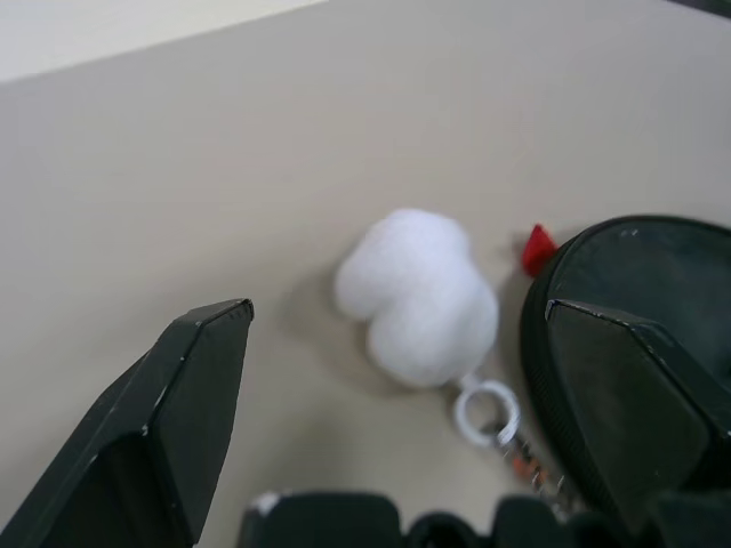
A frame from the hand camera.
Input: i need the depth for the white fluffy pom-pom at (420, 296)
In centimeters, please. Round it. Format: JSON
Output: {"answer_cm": 16}
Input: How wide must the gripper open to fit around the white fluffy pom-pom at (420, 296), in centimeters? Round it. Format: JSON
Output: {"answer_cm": 5}
